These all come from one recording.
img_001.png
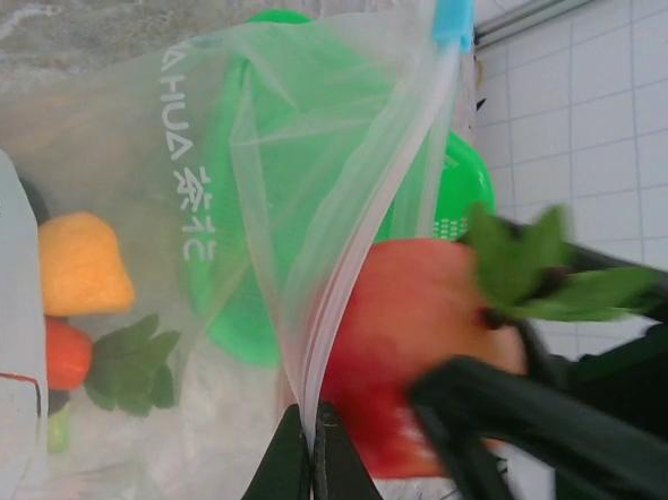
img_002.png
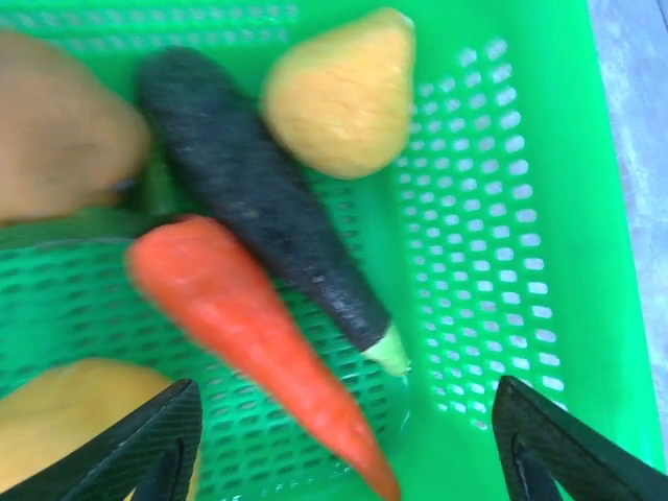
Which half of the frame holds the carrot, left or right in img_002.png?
left
